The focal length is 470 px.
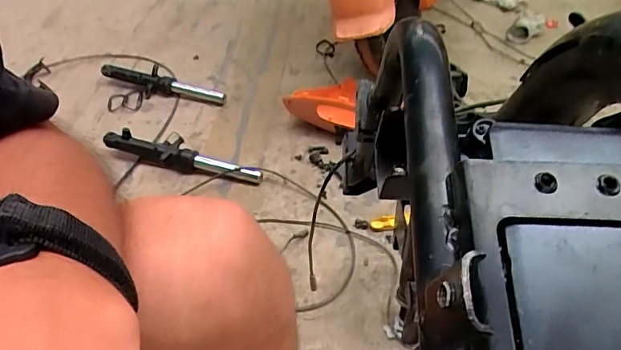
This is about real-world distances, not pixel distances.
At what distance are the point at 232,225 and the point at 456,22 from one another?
1104mm

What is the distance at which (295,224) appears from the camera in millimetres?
804

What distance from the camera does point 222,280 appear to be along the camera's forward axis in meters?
0.253

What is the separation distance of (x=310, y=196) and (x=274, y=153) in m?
0.113

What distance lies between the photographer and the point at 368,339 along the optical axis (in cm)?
65.9

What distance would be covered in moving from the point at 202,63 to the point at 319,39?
10.88 inches

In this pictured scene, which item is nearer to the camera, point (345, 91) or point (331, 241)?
point (331, 241)

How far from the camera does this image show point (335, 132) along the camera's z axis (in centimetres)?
91.3

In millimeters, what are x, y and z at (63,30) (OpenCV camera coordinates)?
(-678, -398, 1287)

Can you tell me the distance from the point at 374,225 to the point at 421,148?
25.15 inches

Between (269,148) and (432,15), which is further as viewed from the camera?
(432,15)

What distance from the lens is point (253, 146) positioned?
36.32 inches

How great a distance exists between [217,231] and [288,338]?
113 mm

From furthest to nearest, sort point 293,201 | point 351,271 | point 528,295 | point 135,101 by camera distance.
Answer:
point 135,101
point 293,201
point 351,271
point 528,295

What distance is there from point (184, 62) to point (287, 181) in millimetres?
419

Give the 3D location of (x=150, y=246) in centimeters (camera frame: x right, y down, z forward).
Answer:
(-8.3, 3.7, 24.2)

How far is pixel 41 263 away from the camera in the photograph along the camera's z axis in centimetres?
15.6

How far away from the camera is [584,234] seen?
0.144 metres

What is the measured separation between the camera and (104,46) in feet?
4.027

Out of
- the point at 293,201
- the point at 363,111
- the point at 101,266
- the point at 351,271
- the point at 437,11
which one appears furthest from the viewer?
the point at 437,11

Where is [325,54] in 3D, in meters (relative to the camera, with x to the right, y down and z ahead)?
(0.033, -0.270, 1.049)

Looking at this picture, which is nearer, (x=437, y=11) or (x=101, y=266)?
(x=101, y=266)

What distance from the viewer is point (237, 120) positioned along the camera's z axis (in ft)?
3.085
